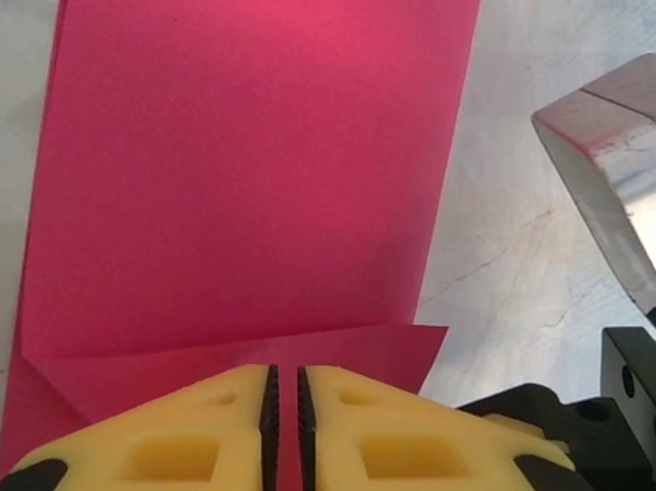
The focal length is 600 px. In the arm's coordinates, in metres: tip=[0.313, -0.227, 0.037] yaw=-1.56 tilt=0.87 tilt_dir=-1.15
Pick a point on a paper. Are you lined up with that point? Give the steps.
Paper: at (269, 2)
Spot straight below the gripper: (211, 360)
Offset right in the picture ≈ 0.013 m
Offset up in the picture ≈ 0.063 m
Picture right, in the arm's axes = (cos(yaw), sin(yaw)) = (cos(-1.56), sin(-1.56)) = (0.011, -1.000)
Picture up, in the arm's axes = (-sin(yaw), cos(yaw)) = (1.000, 0.011)
Move = offset right · picture right + offset up · picture up = 0.013 · (0.011, -1.000) + 0.063 · (1.000, 0.011) = (0.063, -0.012) m
Goal = tip + move = (0.313, -0.227) + (0.063, -0.012) = (0.376, -0.239) m
Length of the move = √(0.063² + (-0.012)²) = 0.064 m
Lined up (within 0.02 m)? 0.064 ≥ 0.02, so no
